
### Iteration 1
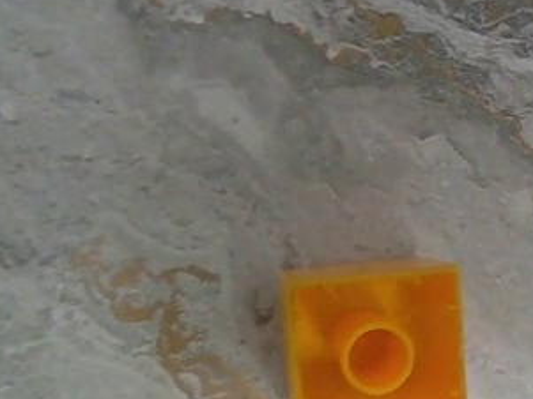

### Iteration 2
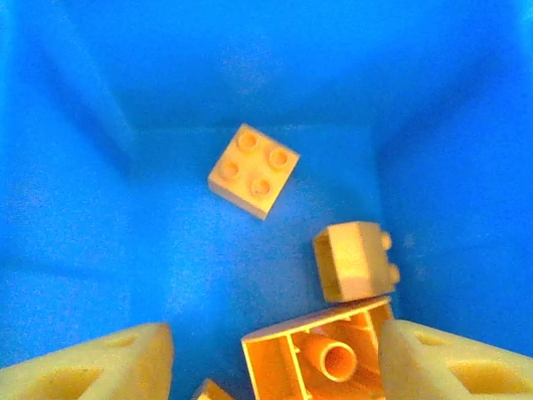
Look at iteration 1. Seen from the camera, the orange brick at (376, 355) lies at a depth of 0.125 metres.
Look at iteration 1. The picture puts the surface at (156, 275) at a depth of 0.141 metres.
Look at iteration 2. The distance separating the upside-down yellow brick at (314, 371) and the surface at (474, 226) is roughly 0.081 metres.
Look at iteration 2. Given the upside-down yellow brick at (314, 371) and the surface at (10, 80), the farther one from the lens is the upside-down yellow brick at (314, 371).
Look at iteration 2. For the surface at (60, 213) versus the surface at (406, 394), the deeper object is the surface at (60, 213).
